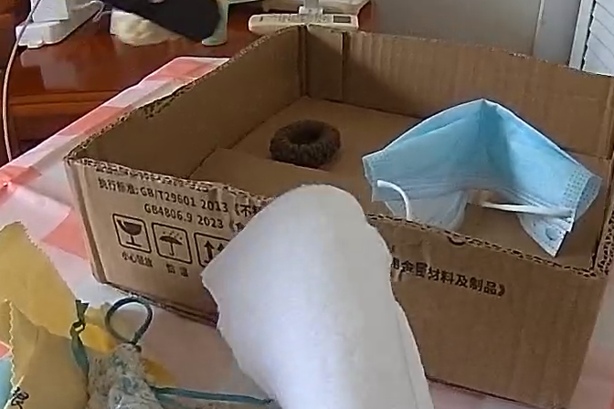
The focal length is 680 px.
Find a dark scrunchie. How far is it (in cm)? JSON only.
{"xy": [304, 142], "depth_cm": 43.8}
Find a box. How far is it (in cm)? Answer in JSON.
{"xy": [499, 298], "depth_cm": 25.8}
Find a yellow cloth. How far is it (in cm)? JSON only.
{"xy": [28, 363], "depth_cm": 23.7}
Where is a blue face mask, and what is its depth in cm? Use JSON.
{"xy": [485, 170], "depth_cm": 37.4}
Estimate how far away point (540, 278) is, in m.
0.25
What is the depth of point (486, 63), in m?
0.45
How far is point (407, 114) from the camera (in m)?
0.50
